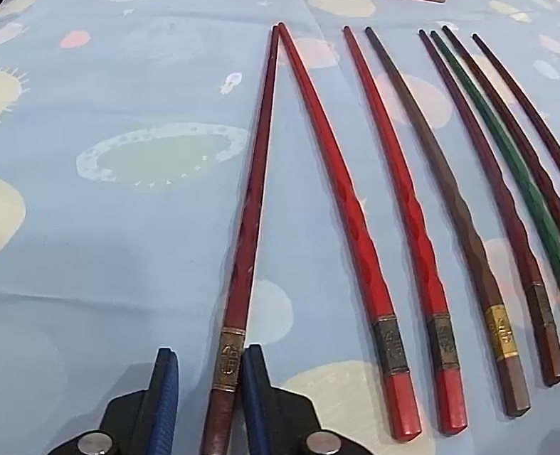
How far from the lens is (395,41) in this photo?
265mm

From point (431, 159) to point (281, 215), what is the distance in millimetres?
81

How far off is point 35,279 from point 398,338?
12.6 cm

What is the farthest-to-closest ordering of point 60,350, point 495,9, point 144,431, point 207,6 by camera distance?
point 495,9
point 207,6
point 60,350
point 144,431

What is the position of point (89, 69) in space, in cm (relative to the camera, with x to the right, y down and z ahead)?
(-10.3, -9.1, 21.7)

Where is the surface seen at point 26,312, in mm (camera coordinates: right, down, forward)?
(-85, 29, 128)

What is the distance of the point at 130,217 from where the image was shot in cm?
15.7

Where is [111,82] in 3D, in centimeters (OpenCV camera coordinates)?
(-8.6, -7.8, 20.9)

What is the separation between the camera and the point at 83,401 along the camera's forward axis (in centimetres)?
11.3

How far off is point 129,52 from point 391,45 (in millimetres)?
163

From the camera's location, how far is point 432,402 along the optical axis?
4.97 inches

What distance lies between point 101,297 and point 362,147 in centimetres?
12.8

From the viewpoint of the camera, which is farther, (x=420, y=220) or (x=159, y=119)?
(x=159, y=119)

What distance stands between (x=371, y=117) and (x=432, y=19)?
162mm

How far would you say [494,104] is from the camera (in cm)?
23.5

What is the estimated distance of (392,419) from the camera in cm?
12.2

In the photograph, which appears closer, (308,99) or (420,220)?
(420,220)

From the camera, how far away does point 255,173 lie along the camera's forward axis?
0.176 metres

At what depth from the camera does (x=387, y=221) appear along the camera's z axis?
169mm

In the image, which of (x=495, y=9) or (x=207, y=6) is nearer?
(x=207, y=6)

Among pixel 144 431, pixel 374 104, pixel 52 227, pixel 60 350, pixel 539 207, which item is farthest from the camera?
pixel 374 104

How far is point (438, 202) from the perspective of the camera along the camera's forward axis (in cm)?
17.9

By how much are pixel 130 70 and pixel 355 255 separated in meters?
0.156
